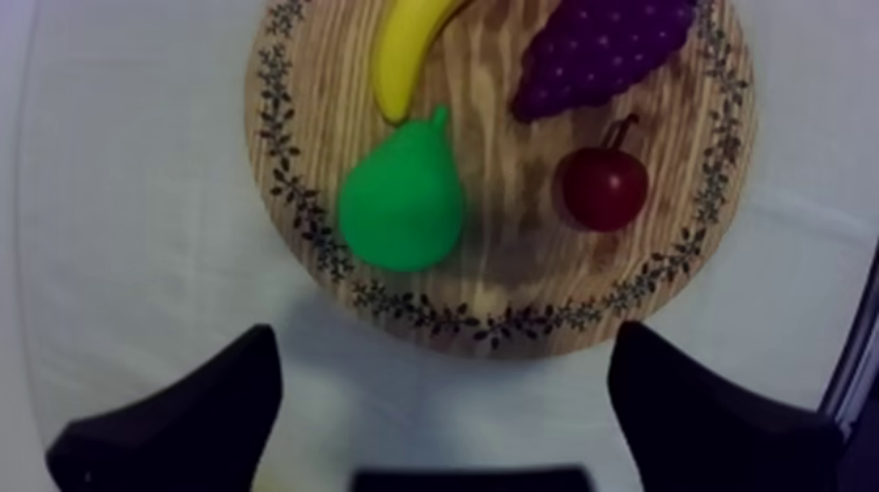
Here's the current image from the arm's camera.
**distance camera the small red fruit
Measure in inches. Round it.**
10 in

**Work out how far the round wooden board at <542, 283> is from the small red fruit at <606, 178>. Measure in inches. Round it.**
3 in

**Nearer to camera: the banana, or the round wooden board?**
The banana

**Say the depth of the green plastic pear. Measure in inches. Round it.**
10 in

**Looking at the green plastic pear, how wide is it in inches? Round it.**
3 in

